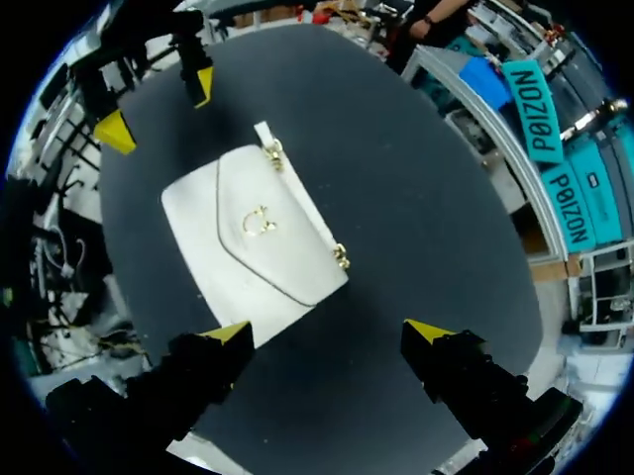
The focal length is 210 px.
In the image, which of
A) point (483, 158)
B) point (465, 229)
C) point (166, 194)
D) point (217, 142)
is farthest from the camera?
point (483, 158)

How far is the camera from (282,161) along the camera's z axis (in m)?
0.263

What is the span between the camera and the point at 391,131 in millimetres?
309

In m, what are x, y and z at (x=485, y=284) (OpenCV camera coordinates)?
(0.270, 0.066, 0.281)

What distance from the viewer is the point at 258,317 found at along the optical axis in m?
0.180

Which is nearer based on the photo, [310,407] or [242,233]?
[242,233]

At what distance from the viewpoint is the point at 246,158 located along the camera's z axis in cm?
20.8

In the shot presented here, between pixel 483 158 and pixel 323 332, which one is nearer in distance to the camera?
pixel 323 332

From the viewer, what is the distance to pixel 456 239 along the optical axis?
28.6cm

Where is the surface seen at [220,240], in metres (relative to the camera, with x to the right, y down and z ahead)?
(-0.105, -0.005, 0.187)

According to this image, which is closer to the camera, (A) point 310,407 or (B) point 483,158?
(A) point 310,407

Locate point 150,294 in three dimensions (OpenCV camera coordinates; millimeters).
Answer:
(-249, 68, 210)

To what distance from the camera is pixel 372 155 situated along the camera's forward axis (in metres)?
0.291

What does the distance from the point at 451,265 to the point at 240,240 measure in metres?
0.284

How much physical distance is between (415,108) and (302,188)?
30.6 cm

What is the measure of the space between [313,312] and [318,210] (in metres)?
0.125

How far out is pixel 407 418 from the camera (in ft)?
0.729

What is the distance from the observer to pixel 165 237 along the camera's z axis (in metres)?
0.227

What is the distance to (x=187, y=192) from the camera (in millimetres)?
188

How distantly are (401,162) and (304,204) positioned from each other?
0.556 ft

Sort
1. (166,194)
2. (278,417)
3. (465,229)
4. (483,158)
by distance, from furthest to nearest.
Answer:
1. (483,158)
2. (465,229)
3. (278,417)
4. (166,194)

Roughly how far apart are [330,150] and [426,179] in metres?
0.158

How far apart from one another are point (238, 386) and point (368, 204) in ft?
0.973
